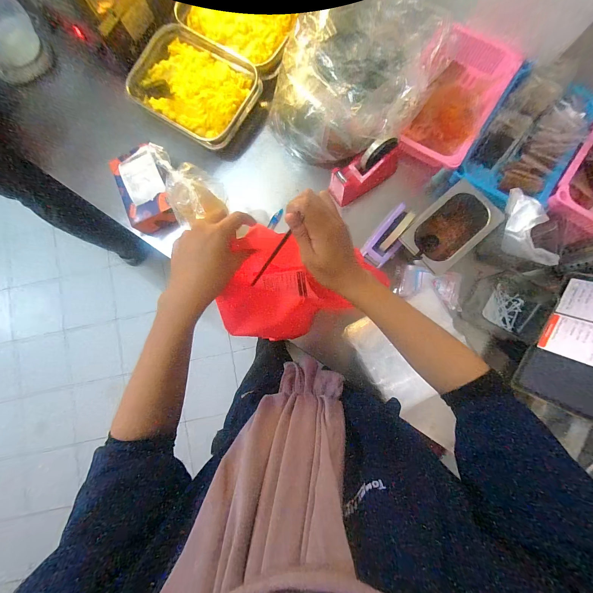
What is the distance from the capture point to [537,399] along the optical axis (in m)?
0.48

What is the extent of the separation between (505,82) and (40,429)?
2.18 metres

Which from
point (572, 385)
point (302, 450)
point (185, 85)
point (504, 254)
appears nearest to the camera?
point (302, 450)

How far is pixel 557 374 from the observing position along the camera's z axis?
18.36 inches

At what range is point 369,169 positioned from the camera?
54.9cm

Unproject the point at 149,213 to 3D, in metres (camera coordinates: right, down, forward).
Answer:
(-0.320, -0.182, 0.576)

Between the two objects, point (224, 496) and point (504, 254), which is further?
point (504, 254)

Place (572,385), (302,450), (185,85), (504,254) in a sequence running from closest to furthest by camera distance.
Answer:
(302,450), (572,385), (504,254), (185,85)

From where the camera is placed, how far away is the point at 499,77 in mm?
576

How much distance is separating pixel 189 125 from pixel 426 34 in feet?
1.60

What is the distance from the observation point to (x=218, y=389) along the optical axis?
128.9 centimetres

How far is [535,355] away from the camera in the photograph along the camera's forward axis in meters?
0.49

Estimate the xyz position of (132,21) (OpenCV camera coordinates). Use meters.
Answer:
(-0.359, -0.602, 0.580)

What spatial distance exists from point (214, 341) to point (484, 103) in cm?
126.6

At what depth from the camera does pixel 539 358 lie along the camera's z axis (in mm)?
489

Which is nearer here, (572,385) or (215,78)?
(572,385)

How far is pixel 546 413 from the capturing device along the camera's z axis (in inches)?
18.30

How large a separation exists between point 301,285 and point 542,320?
0.47 meters

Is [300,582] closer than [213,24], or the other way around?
[300,582]

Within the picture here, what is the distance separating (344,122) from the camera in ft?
1.57

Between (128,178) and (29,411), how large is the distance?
4.842 ft

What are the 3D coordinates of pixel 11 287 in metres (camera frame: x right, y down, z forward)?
(-1.482, -0.044, 1.377)

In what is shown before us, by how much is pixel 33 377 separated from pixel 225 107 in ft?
5.61
